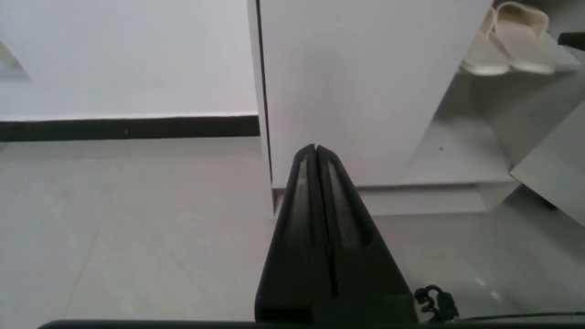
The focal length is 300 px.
Which is the more distant of the spot at (278, 130) and the spot at (436, 21)? -> The spot at (278, 130) lies farther out.
Measure how far the spot at (155, 261) and the spot at (551, 63) are from each other. -> Straight line: 0.809 m.
Would you say the slippers at pixel (507, 37) lies more than 1.1 m from where the camera is? Return a boolean. -> False
Report the depth value at the spot at (182, 35). -> It's about 0.638 m away.
Please determine how far apart the slippers at pixel (507, 37) and the spot at (182, 35) are. -> Straight line: 0.622 m.
